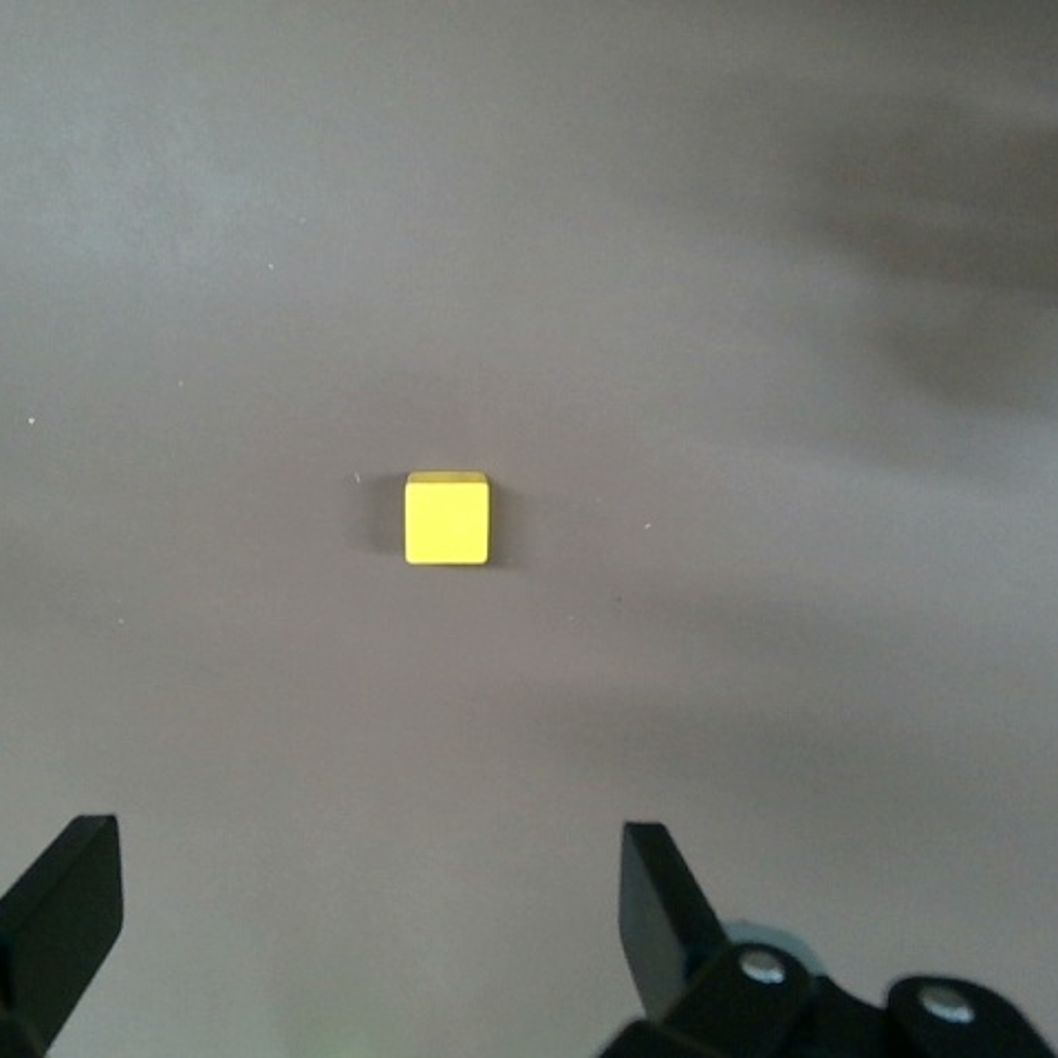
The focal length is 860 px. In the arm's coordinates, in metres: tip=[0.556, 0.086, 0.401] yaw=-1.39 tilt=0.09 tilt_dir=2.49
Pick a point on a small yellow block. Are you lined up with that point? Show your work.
Small yellow block: pixel (446, 501)
Spot straight below the gripper: (450, 527)
Offset right in the image ≈ -0.002 m
Offset up in the image ≈ 0.016 m
Image right, in the arm's axes = (cos(yaw), sin(yaw)) = (cos(-1.39), sin(-1.39)) = (0.180, -0.984)
Image up, in the arm's axes = (-sin(yaw), cos(yaw)) = (0.984, 0.180)
Move = offset right × image right + offset up × image up = -0.002 × (0.180, -0.984) + 0.016 × (0.984, 0.180) = (0.015, 0.005) m
Goal = tip + move = (0.556, 0.086) + (0.015, 0.005) = (0.571, 0.091) m
Length of the move = √(0.015² + 0.005²) = 0.016 m
Lined up (within 0.02 m)? 0.016 < 0.02, so yes
